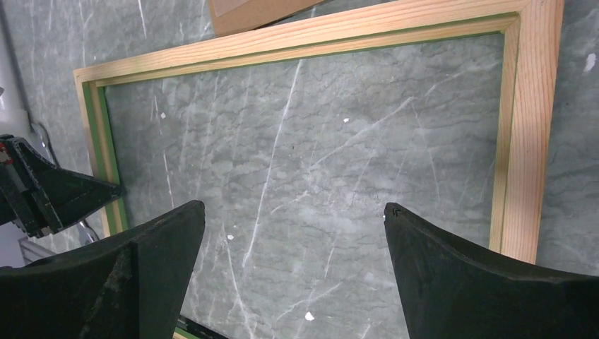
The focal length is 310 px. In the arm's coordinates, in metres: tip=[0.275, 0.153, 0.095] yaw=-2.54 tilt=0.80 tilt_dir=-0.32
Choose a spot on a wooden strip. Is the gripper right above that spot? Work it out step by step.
Wooden strip: at (406, 14)
Going straight down, the gripper lands at: (360, 168)
Gap right in the picture ≈ 0.030 m
Gap up in the picture ≈ 0.095 m
Picture right, in the arm's axes = (cos(yaw), sin(yaw)) = (cos(-2.54), sin(-2.54)) = (-0.824, -0.566)
Picture up, in the arm's axes = (-sin(yaw), cos(yaw)) = (0.566, -0.824)
Move = gap right × picture right + gap up × picture up = 0.030 × (-0.824, -0.566) + 0.095 × (0.566, -0.824) = (0.029, -0.095) m
Goal = tip + move = (0.275, 0.153) + (0.029, -0.095) = (0.304, 0.058) m
Distance to move = √(0.029² + (-0.095)²) = 0.099 m
Lined up (within 0.02 m)? 0.099 ≥ 0.02, so no
